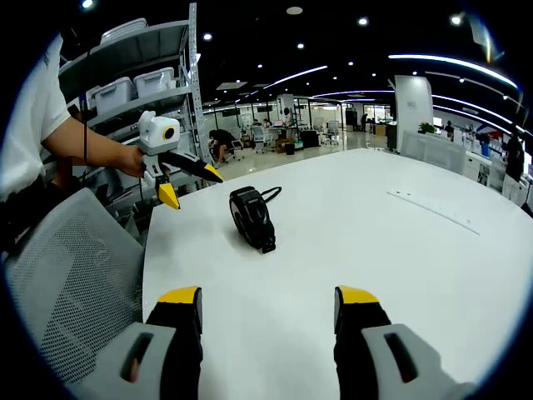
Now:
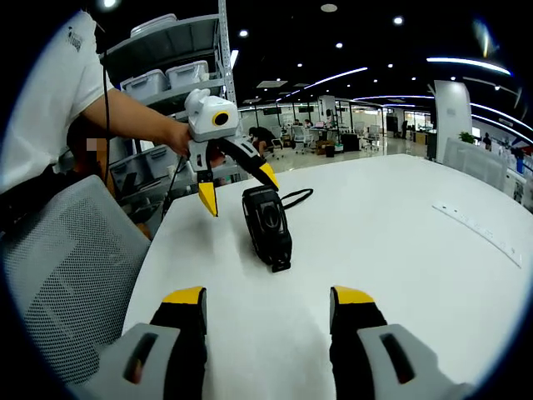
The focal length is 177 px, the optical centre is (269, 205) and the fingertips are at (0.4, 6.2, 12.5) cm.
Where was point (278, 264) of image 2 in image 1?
[266, 247]
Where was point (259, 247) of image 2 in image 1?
[249, 235]
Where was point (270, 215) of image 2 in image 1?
[257, 209]
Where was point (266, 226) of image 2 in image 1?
[255, 217]
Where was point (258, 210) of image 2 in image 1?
[247, 206]
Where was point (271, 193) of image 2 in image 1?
[255, 192]
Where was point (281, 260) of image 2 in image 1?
[269, 243]
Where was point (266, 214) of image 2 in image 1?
[254, 208]
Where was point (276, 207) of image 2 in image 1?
[261, 202]
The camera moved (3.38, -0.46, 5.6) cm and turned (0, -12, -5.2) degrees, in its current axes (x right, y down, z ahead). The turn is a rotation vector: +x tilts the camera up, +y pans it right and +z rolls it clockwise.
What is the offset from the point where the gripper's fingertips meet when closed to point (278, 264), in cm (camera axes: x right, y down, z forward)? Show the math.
Same point in image 1: (266, 247)
Lens distortion: small
Corrected for the turn = (266, 247) rotated by (0, 12, 5.2) degrees = (300, 249)
Parallax in x = 300 - 278 = 22 px
Pixels from centre = 300 - 269 = 31 px
Depth = (focal length * move right - pixels from centre * move ahead) / parallax = (177 * 3.38 - 31 * 5.6) / 22 = (598.26 - 173.6) / 22 = 424.66 / 22 = 19.3 cm
Right of the camera ~ 1.1 cm
Down from the camera ~ 6.7 cm
Offset = (right, down, depth) - fingertips = (1.1, 6.7, 19.3) - (0.4, 6.2, 12.5) = (0.7, 0.5, 6.8) cm
Between the fingers? no
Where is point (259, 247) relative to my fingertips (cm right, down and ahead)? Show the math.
Same point in image 1: (249, 235)
Lens distortion: small
Corrected for the turn = (249, 235) rotated by (0, 12, 5.2) degrees = (284, 235)
Parallax in x = 284 - 259 = 25 px
Pixels from centre = 284 - 269 = 15 px
Depth = (focal length * move right - pixels from centre * move ahead) / parallax = (177 * 3.38 - 15 * 5.6) / 25 = (598.26 - 84) / 25 = 514.26 / 25 = 20.6 cm
Right of the camera = (x - centre x) * depth / focal length = (259 - 269) * 20.6 / 177 = -1.2 cm
Down from the camera = (y - centre y) * depth / focal length = (247 - 205) * 20.6 / 177 = 4.9 cm
Offset = (right, down, depth) - fingertips = (-1.2, 4.9, 20.6) - (0.4, 6.2, 12.5) = (-1.6, -1.3, 8.1) cm
Between the fingers? no
